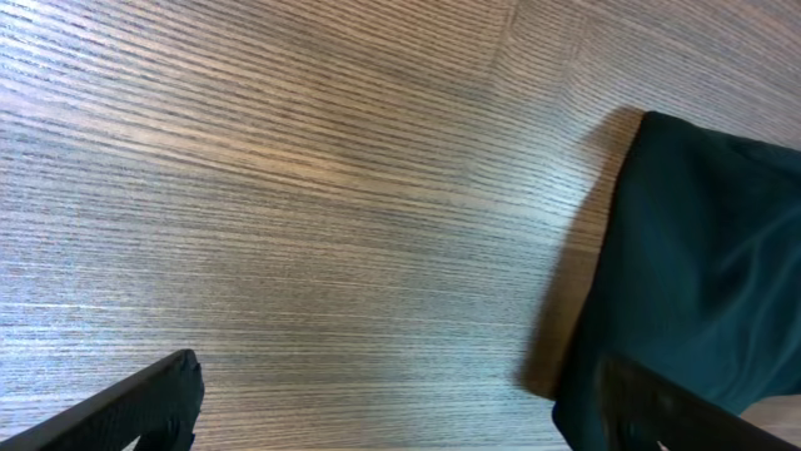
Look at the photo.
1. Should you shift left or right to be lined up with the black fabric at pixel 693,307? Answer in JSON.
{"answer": "right"}
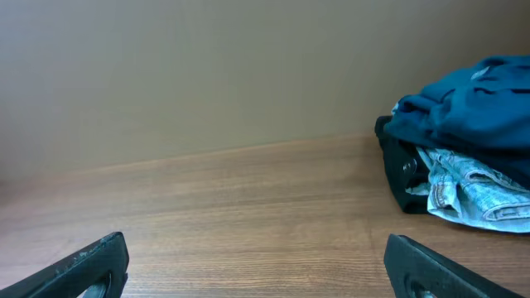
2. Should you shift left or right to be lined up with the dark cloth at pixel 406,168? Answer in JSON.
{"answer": "right"}
